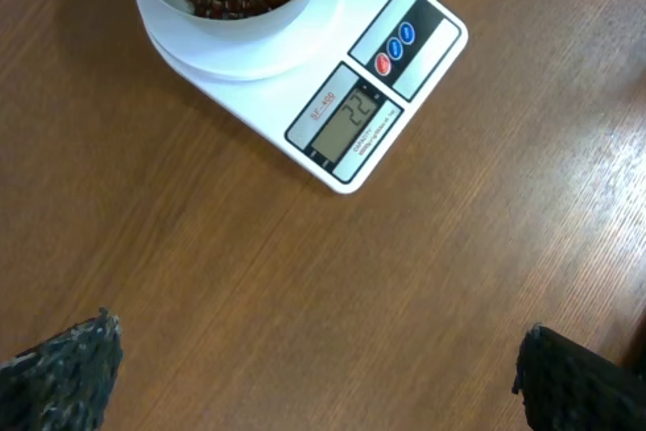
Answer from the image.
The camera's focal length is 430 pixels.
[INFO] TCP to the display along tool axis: 21.7 centimetres.
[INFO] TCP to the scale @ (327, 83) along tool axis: 22.8 centimetres.
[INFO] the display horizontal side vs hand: Right.
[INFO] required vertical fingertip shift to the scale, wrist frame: Up by 1.1 centimetres.
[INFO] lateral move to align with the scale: Right by 0.1 centimetres.
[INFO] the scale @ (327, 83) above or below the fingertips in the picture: Above.
